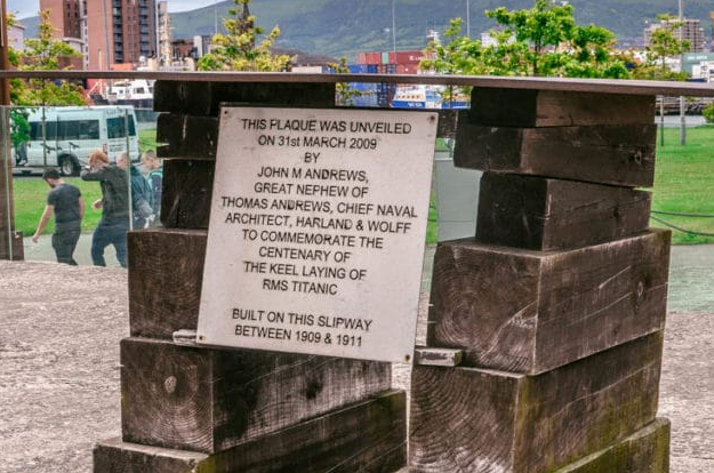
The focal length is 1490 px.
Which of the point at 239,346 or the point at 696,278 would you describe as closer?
the point at 239,346

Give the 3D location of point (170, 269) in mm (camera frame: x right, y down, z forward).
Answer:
(-614, 107, 4896)

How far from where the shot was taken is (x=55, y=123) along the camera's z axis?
17.5 metres

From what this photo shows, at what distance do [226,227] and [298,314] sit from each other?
37 centimetres

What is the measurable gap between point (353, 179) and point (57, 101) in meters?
44.0

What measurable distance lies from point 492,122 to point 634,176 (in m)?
0.72

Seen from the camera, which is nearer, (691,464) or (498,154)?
(498,154)

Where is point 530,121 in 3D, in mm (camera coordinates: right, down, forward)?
(514, -339, 4409)

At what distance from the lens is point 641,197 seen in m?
5.10

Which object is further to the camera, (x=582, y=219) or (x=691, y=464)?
(x=691, y=464)

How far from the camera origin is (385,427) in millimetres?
5803

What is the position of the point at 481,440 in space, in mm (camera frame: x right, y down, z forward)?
(367, 601, 4361)

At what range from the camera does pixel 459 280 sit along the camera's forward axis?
175 inches

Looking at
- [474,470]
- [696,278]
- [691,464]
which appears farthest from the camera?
[696,278]

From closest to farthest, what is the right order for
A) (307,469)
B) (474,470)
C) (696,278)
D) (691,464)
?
(474,470) < (307,469) < (691,464) < (696,278)

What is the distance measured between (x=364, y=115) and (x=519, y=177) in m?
0.52

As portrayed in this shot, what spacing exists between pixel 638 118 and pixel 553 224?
697 mm

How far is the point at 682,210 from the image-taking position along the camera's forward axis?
18.2 meters

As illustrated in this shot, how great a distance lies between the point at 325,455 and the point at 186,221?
3.61 feet

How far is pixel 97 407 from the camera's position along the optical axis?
792 cm

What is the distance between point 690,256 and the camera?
17.3 m

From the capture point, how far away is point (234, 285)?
15.6 feet

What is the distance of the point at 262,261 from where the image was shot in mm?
4732
